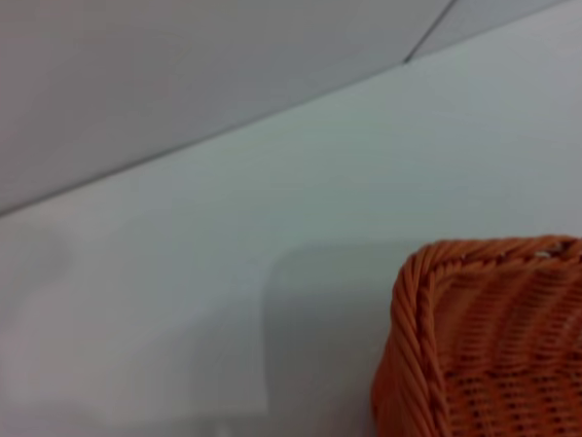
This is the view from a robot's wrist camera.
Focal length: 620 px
How far away from the viewer does pixel (287, 294) sit? No need to be exact.
=> 32 centimetres.
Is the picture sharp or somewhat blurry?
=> Somewhat blurry
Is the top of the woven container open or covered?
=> Open
Give me the depth of the basket at (509, 359). No need to be exact.
=> 33 centimetres.
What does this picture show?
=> Part of an orange-brown woven basket sits at the lower right on a plain white surface, with shadows beside it and a pale grey panel behind.
Pixel (470, 3) is how far from the camera? No need to be exact.
=> 40 centimetres.
Please report the distance between the lens and pixel (465, 35). No need to be exact.
=> 45 centimetres.
